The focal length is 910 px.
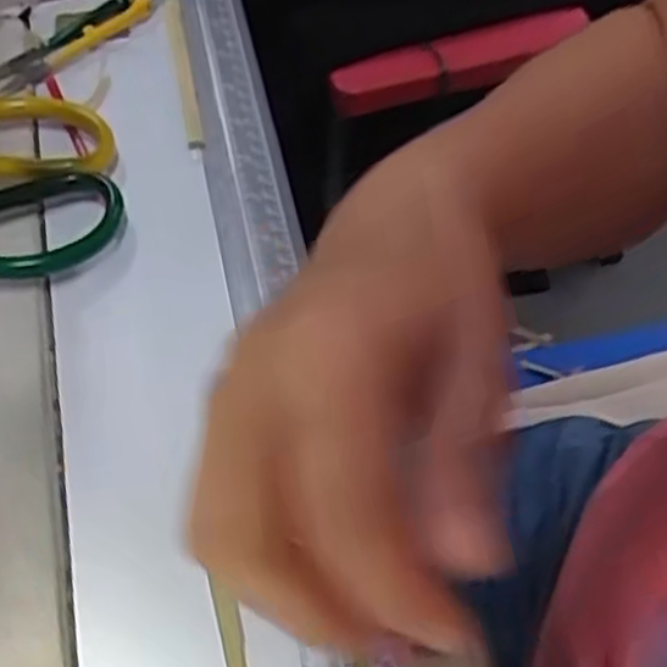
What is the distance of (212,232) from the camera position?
0.418 metres

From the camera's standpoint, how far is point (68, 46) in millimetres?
476

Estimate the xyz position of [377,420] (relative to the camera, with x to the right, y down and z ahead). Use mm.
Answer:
(9, 19, 198)

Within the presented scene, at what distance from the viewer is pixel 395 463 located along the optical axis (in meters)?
0.196

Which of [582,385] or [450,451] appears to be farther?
[582,385]

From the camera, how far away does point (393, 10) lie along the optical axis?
3.705ft

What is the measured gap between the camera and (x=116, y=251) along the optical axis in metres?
0.401

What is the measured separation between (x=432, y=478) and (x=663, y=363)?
0.559m

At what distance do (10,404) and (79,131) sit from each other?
0.155 m

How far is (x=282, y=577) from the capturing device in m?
0.195

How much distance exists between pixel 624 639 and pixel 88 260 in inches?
10.52

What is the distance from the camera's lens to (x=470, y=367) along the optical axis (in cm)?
21.6

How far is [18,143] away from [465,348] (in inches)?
12.29

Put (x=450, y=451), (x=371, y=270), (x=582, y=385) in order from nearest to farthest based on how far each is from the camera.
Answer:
1. (x=450, y=451)
2. (x=371, y=270)
3. (x=582, y=385)

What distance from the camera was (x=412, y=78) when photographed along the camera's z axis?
96.0 centimetres

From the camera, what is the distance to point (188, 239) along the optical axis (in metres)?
0.414

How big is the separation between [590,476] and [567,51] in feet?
0.807

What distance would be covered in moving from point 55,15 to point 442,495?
40.0 cm

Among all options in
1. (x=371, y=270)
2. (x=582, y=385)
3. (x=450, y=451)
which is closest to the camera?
(x=450, y=451)

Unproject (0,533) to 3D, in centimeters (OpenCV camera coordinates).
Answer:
(-12.4, 7.4, 31.6)

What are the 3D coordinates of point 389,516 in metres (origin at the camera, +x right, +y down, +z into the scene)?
(0.011, 0.039, 0.193)
